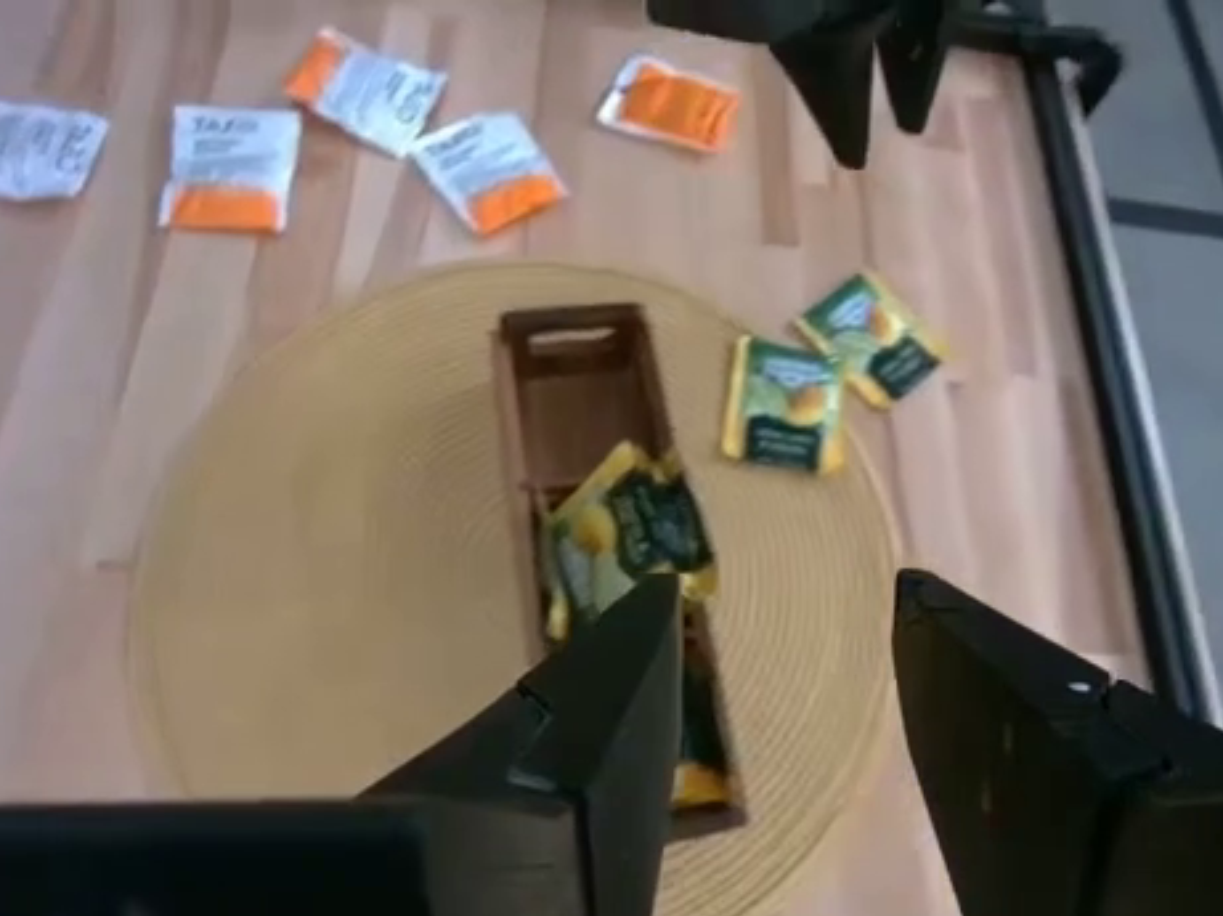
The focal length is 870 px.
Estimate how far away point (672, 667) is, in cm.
9.2
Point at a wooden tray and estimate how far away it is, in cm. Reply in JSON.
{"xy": [577, 381], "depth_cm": 45.9}
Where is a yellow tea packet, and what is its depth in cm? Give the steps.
Position in the image: (783, 394)
Endpoints: (727, 395), (839, 413)
Size in the image = √((839 - 727)² + (413 - 395)²) = 113 px
Actual size ≈ 6.4 cm
Depth = focal length × actual size / size in the image = 870 × 6.4 / 113 = 49.3 cm
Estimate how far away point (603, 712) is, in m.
0.07
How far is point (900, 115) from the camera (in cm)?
37.2
